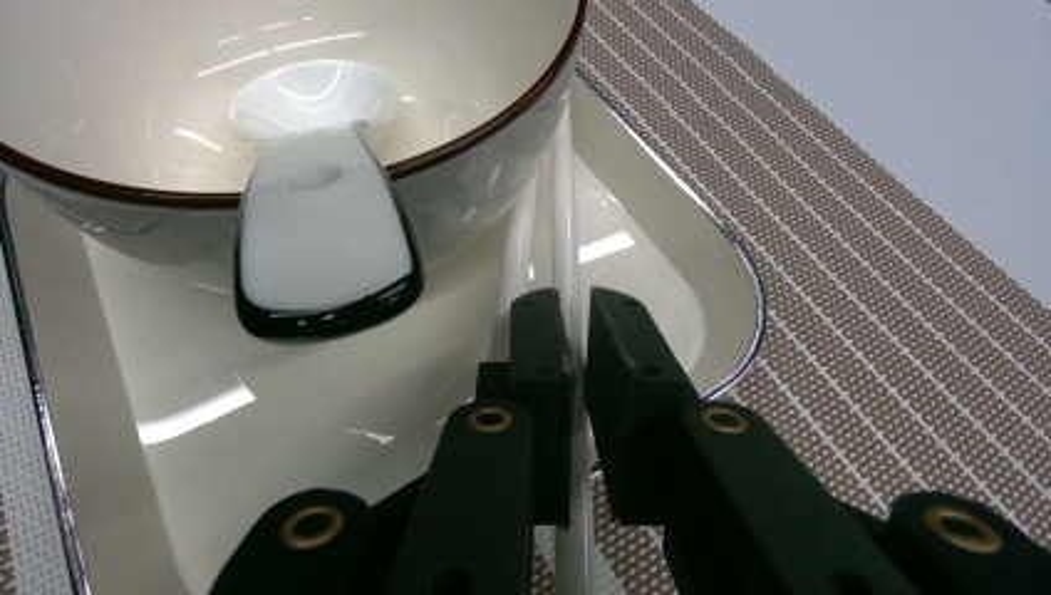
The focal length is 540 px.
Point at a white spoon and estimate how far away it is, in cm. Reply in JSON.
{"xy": [330, 271], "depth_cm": 5.1}
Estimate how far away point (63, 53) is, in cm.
10.6
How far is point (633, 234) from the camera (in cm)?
15.6
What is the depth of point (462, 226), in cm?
9.9
